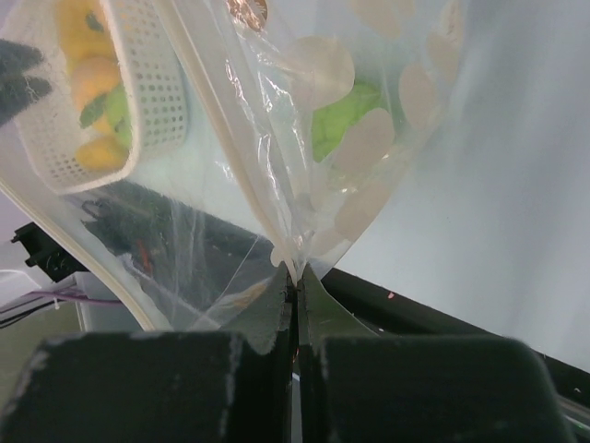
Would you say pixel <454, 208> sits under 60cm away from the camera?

yep

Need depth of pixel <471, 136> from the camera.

26.3cm

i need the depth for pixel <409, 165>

29.4cm

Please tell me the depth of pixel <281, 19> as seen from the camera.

32.2cm

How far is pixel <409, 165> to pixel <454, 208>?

4.9cm

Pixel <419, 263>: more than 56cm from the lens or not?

nope

